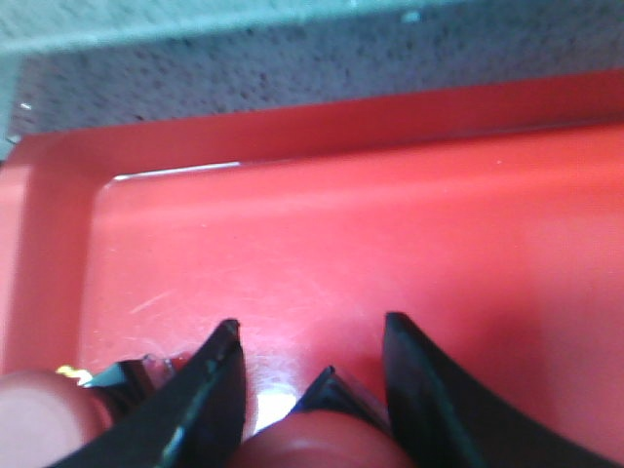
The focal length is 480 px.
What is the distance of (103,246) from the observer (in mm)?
198

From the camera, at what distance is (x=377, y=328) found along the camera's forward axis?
17.5 cm

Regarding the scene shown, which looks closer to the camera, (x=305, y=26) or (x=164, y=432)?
(x=164, y=432)

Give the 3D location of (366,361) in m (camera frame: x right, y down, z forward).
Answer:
(0.020, 0.049, 0.172)

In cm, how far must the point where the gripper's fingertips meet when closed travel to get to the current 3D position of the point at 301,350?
6.1

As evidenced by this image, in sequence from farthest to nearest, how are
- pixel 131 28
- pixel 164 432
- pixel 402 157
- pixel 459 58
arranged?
pixel 402 157 > pixel 459 58 > pixel 131 28 > pixel 164 432

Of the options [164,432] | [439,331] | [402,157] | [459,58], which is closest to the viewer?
[164,432]

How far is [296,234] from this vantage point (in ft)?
0.621

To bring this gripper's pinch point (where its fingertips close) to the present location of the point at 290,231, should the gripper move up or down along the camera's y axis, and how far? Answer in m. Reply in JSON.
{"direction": "up", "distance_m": 0.028}

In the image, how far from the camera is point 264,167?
0.200 meters

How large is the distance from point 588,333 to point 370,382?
76 millimetres

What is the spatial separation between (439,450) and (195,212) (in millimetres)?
146

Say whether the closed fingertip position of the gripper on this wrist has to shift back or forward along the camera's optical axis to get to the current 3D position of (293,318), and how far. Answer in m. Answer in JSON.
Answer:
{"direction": "forward", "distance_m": 0.062}

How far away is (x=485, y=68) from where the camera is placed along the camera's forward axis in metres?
0.156

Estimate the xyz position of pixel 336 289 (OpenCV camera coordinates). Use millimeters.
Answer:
(11, 25, 181)

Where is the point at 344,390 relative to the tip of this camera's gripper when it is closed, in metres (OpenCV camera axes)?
(0.007, 0.015, 0.017)

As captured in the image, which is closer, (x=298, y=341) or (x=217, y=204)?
(x=298, y=341)

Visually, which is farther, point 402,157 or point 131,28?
point 402,157

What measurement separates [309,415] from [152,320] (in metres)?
0.110

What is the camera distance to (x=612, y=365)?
16.2cm

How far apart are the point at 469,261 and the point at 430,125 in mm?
54

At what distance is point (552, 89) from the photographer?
0.552 feet

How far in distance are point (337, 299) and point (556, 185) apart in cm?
9.4

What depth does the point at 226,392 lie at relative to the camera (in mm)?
91

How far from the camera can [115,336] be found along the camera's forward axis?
0.185 meters

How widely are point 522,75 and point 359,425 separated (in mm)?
128

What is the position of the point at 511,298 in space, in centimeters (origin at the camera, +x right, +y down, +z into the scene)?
(7.2, 2.7, 17.3)
